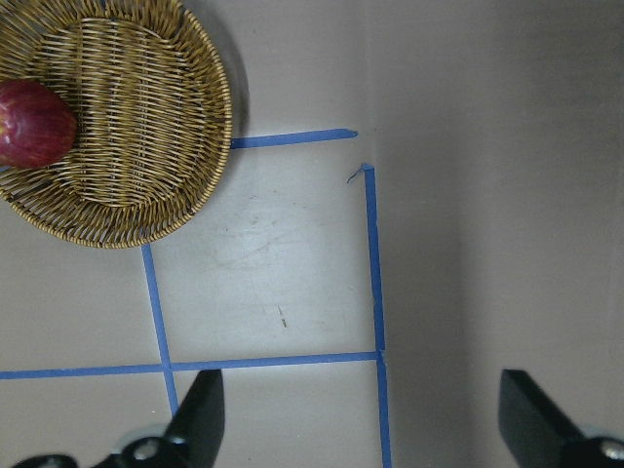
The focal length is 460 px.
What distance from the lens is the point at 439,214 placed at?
0.454m

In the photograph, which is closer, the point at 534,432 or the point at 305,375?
the point at 534,432

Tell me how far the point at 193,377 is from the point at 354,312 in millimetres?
197

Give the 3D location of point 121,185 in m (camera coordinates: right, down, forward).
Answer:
(-0.200, -0.048, 0.456)

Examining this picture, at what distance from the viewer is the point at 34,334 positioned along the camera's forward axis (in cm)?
51.0

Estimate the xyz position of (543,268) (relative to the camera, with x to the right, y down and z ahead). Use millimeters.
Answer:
(226, 35, 461)

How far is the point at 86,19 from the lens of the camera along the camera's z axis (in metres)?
0.420

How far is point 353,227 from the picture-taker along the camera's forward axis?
1.516 feet

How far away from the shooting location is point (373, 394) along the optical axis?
504mm

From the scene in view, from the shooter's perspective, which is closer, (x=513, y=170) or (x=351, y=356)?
(x=513, y=170)

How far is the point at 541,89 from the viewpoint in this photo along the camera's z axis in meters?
0.422

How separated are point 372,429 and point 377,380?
62 millimetres

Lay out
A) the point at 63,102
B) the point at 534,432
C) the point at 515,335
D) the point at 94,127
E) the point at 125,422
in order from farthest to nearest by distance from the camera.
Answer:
the point at 125,422 > the point at 515,335 > the point at 94,127 > the point at 63,102 > the point at 534,432

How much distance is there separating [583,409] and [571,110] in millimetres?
320

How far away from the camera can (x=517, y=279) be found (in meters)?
0.465

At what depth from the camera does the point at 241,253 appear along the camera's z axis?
47.5cm

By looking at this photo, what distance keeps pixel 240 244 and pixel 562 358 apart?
1.185 feet

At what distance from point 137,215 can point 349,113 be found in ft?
0.762

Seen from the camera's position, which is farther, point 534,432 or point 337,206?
point 337,206

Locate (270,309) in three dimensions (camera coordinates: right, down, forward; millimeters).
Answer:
(-54, 81, 488)

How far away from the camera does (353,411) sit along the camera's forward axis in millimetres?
510

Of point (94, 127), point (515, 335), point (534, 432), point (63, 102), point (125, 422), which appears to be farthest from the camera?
point (125, 422)

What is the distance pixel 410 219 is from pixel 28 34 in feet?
1.318
